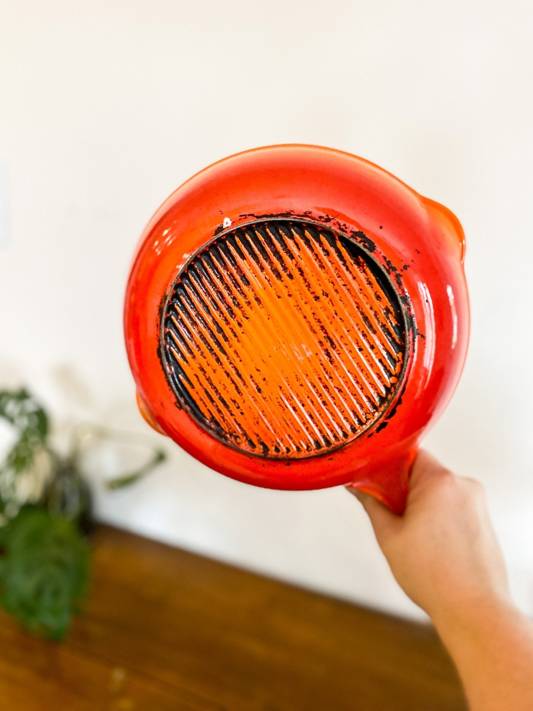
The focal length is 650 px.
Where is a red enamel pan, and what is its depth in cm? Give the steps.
Position in the image: (298, 318)
Opposite edges: (198, 173), (406, 495)
Span in pixels = sqrt((406 - 198)**2 + (495 - 173)**2) = 383 px
Actual span ~ 22.5 cm
Distance from the camera = focal length * actual span / span in pixels = 650 * 22.5 / 383 = 38.2 cm
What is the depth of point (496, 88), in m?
0.557
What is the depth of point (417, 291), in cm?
36.8
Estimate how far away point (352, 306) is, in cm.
37.0
